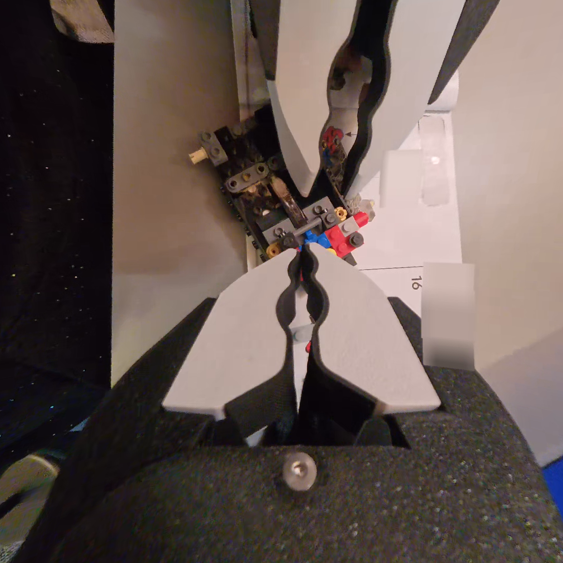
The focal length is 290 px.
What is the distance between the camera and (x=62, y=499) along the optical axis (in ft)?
0.179

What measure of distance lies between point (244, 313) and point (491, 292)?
0.527 ft

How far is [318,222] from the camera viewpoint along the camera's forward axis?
0.475 feet

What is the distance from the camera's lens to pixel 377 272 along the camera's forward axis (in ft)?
0.538

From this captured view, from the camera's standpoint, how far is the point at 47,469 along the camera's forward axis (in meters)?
0.799

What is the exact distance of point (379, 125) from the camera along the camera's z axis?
4.79 inches

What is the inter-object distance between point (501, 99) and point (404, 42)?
118 millimetres

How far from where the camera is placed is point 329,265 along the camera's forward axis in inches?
4.31

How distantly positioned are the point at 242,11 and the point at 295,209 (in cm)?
11.9

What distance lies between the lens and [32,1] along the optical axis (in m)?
0.176

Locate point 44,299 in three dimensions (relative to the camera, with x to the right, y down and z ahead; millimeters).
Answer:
(-134, 10, 178)

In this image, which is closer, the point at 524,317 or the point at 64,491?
the point at 64,491

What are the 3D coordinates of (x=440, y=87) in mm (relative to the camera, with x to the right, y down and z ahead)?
(67, -81, 113)

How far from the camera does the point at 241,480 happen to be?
50 millimetres

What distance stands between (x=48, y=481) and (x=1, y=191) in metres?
0.953

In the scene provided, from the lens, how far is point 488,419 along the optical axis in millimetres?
59

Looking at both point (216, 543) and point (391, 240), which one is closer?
point (216, 543)

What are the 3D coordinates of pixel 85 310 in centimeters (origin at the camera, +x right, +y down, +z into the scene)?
(-12.1, 1.8, 19.4)

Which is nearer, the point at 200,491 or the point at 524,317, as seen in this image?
the point at 200,491

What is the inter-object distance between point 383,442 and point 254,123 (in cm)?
15.2

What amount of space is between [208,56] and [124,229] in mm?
107
